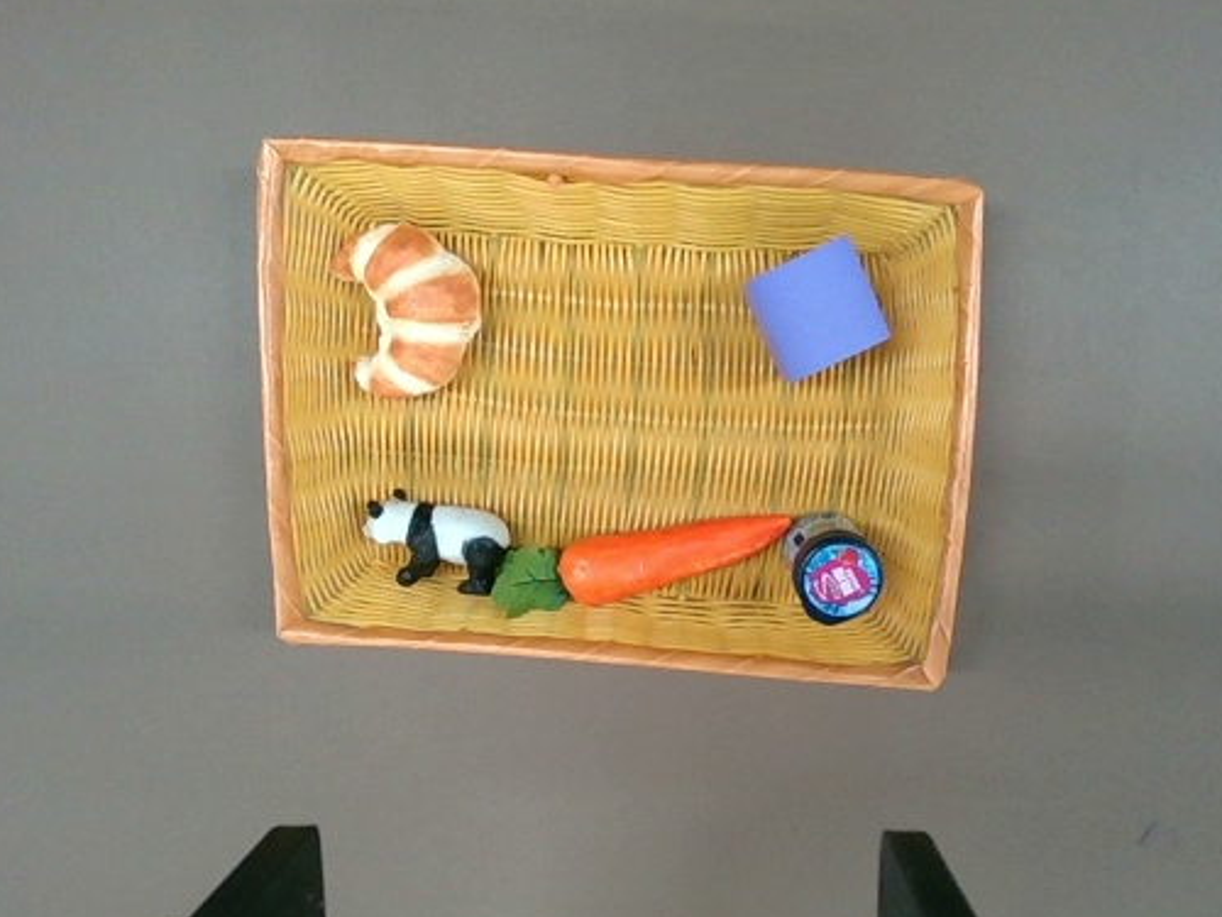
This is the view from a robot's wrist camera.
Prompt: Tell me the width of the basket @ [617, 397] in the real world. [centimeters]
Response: 27.9

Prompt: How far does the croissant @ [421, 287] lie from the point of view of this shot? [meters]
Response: 0.534

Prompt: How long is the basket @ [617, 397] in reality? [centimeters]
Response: 40.1

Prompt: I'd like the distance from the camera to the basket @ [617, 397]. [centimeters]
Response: 58.9

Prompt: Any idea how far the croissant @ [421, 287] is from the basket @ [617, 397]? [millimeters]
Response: 133

